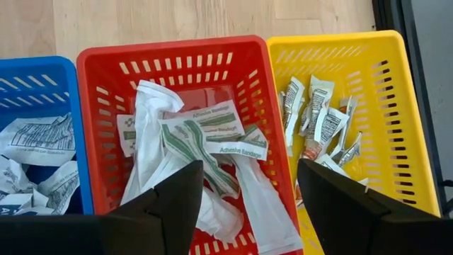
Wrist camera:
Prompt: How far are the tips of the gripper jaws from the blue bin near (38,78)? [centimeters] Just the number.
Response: 13.3

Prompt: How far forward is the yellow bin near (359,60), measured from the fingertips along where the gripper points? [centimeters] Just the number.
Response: 10.5

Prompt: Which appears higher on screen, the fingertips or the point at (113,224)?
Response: the fingertips

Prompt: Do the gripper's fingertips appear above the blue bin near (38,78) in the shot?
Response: no

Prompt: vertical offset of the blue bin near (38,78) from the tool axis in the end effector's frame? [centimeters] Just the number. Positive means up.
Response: 3.7

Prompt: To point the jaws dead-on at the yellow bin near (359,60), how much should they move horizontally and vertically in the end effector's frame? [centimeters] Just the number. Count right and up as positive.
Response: (10.1, 4.3)

